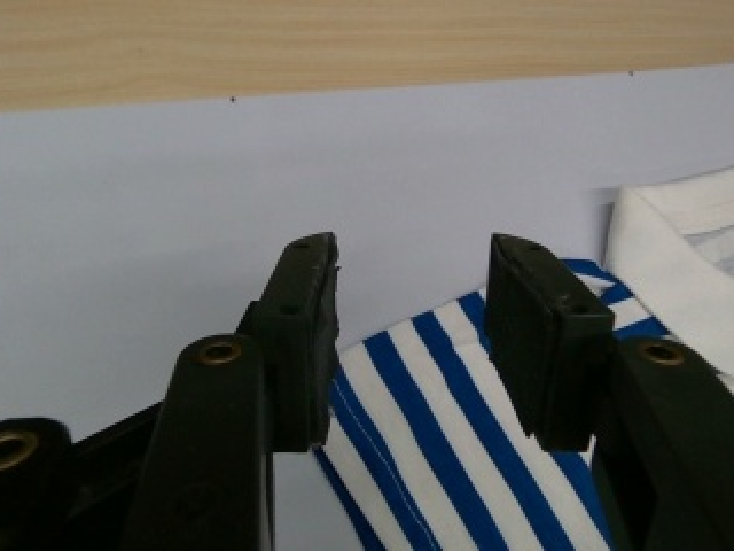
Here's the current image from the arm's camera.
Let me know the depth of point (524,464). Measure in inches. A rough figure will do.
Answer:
6 in
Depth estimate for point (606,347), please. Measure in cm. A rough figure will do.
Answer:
8 cm
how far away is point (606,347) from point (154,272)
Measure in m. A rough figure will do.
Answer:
0.13 m
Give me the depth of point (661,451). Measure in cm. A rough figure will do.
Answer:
6 cm
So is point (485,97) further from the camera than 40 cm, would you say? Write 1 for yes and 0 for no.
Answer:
0
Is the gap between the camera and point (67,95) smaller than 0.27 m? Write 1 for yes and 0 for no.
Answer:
1
